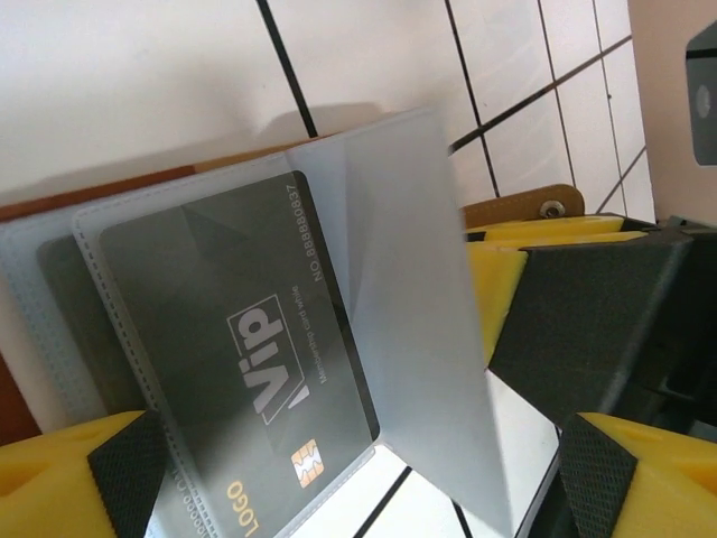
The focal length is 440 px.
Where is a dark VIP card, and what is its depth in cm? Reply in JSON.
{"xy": [222, 275], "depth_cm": 10.4}
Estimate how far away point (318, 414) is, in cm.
12.4
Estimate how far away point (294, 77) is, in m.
0.13
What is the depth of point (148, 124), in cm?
10.4
